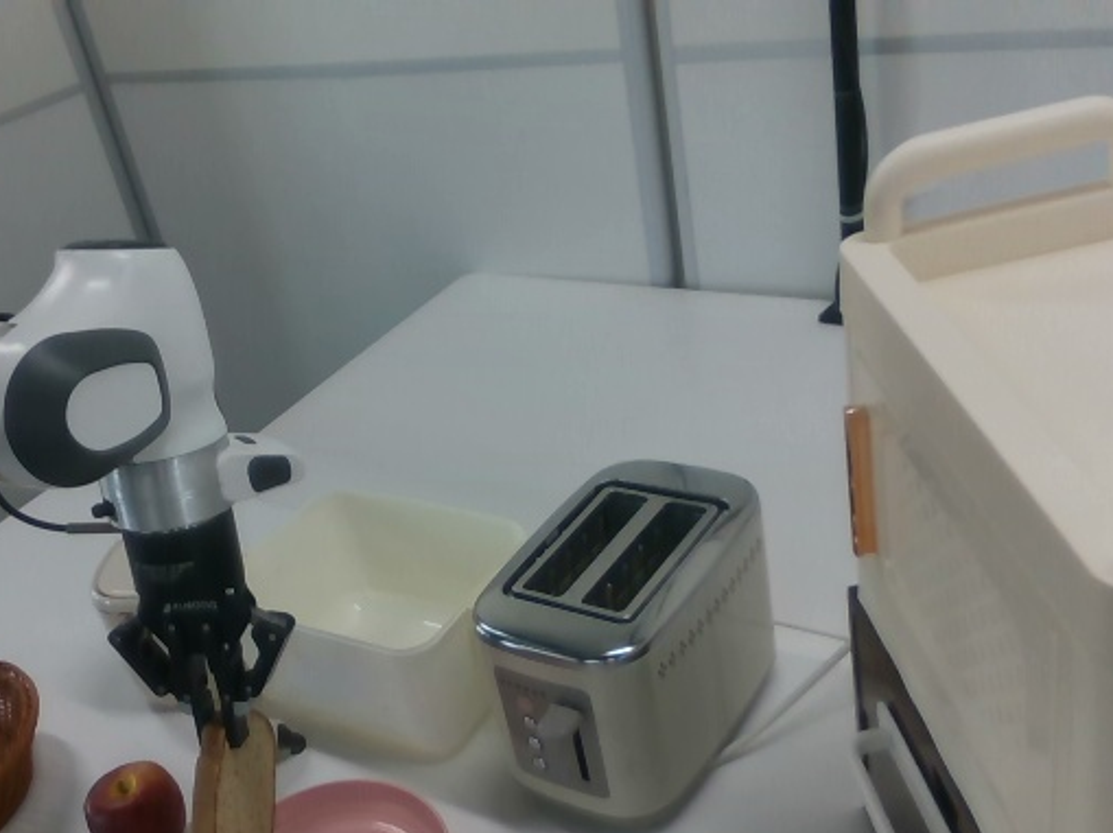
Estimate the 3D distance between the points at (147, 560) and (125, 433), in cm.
12.4
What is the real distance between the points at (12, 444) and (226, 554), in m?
0.186
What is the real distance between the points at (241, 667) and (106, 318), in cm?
28.0
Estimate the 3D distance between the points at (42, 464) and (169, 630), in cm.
19.6
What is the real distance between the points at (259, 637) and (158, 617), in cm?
7.2
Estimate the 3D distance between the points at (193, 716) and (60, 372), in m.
0.307
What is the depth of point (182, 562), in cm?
86.5
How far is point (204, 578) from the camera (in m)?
0.873
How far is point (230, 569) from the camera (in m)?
0.887
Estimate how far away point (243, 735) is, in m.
0.943
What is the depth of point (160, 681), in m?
0.934
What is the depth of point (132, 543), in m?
0.869
